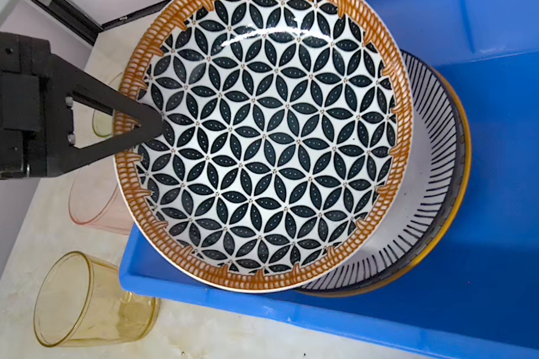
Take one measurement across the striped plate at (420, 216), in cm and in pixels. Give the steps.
Actual span ≈ 15.4 cm
Edges: (358, 294), (450, 86)
Span in the image = √((450 - 358)² + (294 - 86)²) = 227 px
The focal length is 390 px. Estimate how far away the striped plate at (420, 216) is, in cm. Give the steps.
Depth = focal length × actual span / span in the image = 390 × 15.4 / 227 = 26.5 cm
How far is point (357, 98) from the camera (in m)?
0.271
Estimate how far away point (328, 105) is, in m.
0.280
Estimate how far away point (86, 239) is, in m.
0.538
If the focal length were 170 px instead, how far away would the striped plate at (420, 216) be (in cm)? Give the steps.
Depth = focal length × actual span / span in the image = 170 × 15.4 / 227 = 11.5 cm
